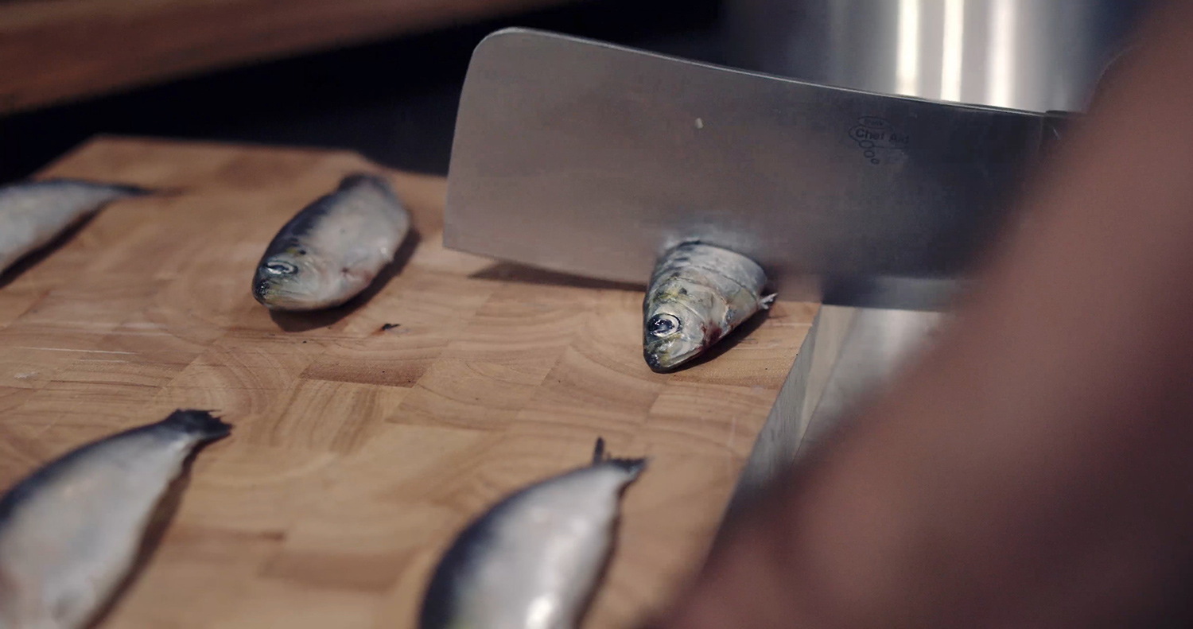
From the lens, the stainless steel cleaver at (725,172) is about 0.472 metres away.
